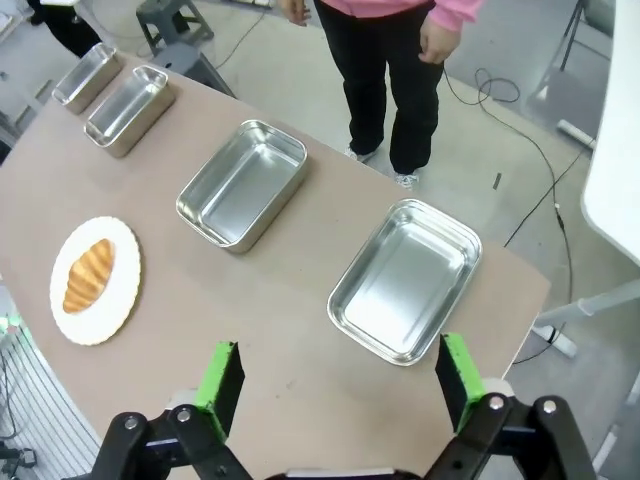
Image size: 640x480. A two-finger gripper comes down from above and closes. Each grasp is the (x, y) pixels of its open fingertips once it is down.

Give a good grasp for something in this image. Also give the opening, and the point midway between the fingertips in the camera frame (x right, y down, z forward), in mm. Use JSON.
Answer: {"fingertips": [[261, 202], [283, 229]], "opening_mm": 56, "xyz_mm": [-66, -44, 494]}

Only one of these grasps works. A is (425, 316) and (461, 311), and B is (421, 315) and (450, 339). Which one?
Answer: B

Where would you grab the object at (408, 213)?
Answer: [[428, 303], [458, 323]]

